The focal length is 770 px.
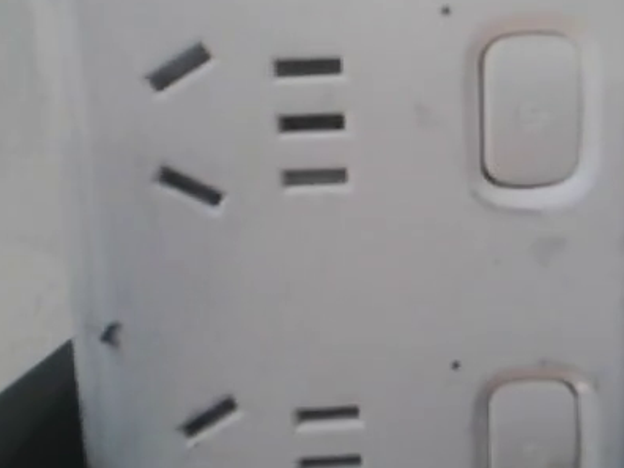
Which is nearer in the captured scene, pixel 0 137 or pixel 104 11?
pixel 104 11

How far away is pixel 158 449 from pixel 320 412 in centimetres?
1.9

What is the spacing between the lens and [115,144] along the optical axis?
83mm

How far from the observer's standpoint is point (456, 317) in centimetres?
8.7

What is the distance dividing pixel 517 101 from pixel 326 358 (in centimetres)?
3.5

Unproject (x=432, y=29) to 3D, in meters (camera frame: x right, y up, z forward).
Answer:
(0.013, 0.021, 0.079)

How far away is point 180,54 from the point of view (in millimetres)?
81

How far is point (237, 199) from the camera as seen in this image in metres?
0.084

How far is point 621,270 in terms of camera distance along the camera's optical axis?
8.5cm

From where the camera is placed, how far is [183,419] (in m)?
0.090

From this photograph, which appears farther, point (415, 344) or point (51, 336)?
point (51, 336)

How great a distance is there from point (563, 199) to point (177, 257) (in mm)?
43

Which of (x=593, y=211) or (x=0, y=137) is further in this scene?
(x=0, y=137)

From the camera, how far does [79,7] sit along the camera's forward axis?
8.0 centimetres

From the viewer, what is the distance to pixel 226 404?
90 mm

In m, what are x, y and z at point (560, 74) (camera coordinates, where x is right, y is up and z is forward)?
(0.026, 0.017, 0.080)

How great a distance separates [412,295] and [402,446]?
0.058 ft

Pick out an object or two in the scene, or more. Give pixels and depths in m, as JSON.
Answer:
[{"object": "switches", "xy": [533, 111], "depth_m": 0.081}]
